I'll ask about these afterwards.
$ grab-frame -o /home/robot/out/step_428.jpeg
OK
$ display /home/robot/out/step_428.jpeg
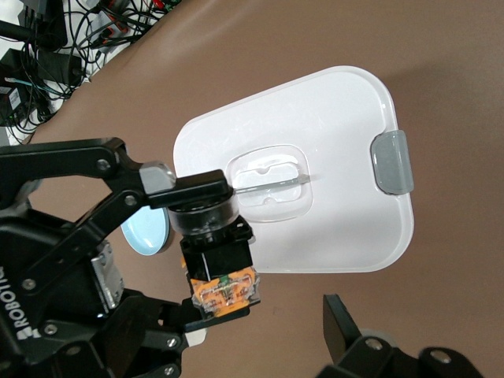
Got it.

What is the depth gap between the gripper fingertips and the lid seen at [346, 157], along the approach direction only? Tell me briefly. About 19.0 cm along the axis.
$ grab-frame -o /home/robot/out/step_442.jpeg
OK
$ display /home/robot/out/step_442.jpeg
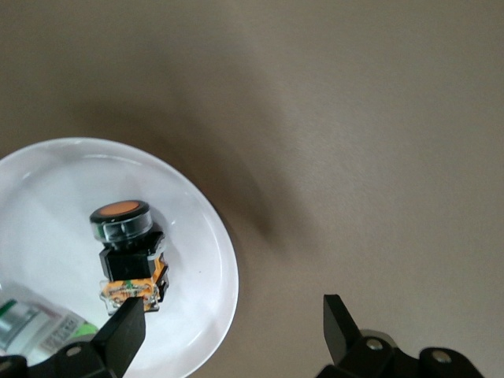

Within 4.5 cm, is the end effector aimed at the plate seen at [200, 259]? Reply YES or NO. YES.
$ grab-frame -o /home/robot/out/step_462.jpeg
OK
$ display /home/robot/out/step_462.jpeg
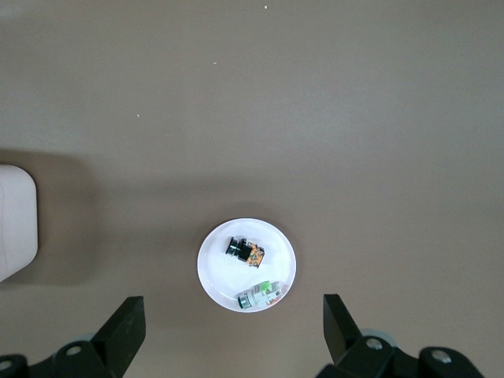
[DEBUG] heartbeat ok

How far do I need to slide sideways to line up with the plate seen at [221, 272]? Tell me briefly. Roughly 4.7 cm left.
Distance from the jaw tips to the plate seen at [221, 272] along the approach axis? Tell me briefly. Approx. 40.9 cm.
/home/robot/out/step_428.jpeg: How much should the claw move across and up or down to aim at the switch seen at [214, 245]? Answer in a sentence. Jog 0.6 cm left and 4.1 cm up.
